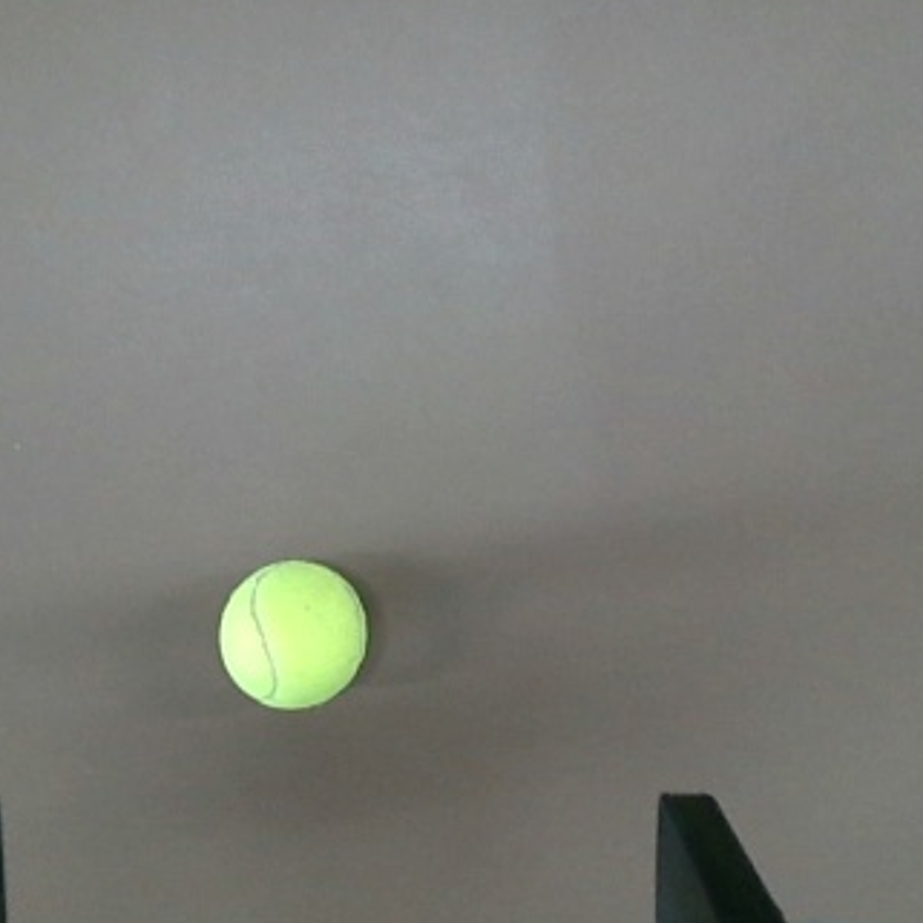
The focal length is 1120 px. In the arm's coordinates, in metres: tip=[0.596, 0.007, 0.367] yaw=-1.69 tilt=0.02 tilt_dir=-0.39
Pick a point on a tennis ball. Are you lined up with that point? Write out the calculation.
Tennis ball: at (294, 634)
Spot straight below the gripper: (379, 471)
Offset right in the picture ~ -0.037 m
Offset up in the picture ~ -0.063 m
Picture right, in the arm's axes = (cos(yaw), sin(yaw)) = (cos(-1.69), sin(-1.69)) = (-0.119, -0.993)
Picture up, in the arm's axes = (-sin(yaw), cos(yaw)) = (0.993, -0.119)
Move = offset right * picture right + offset up * picture up = -0.037 * (-0.119, -0.993) + (-0.063) * (0.993, -0.119) = (-0.058, 0.044) m
Target = tip + move = (0.596, 0.007) + (-0.058, 0.044) = (0.538, 0.051) m
Distance to move = sqrt((-0.058)**2 + 0.044**2) = 0.073 m
Lined up (within 0.02 m)? 0.073 >= 0.02, so no
